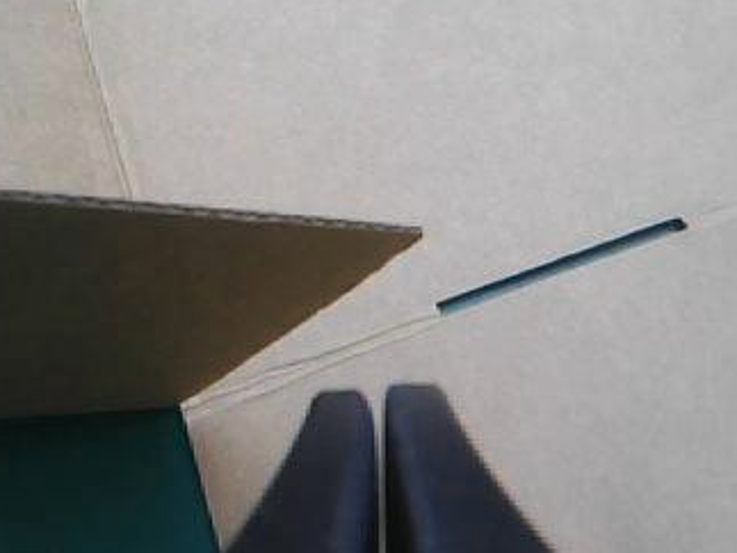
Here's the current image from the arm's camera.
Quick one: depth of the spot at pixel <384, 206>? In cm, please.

About 27.5 centimetres

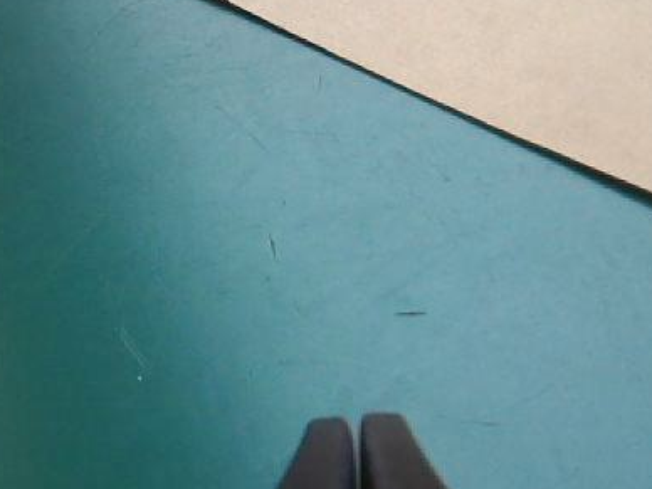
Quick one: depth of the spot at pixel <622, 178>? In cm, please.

About 29.0 centimetres

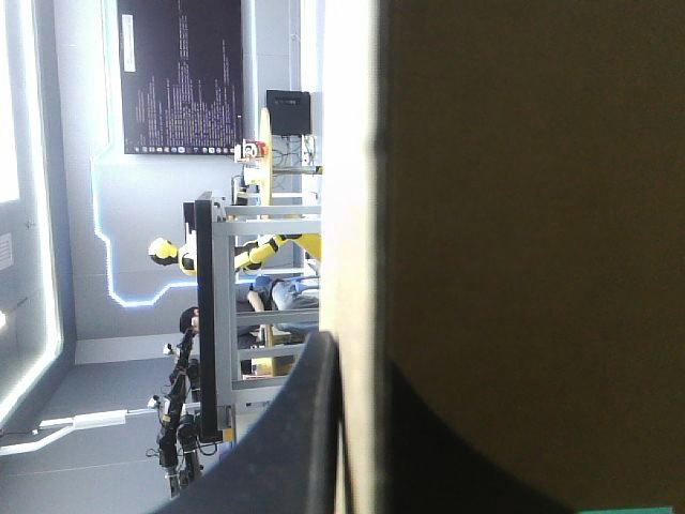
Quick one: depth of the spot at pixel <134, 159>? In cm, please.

About 527.8 centimetres

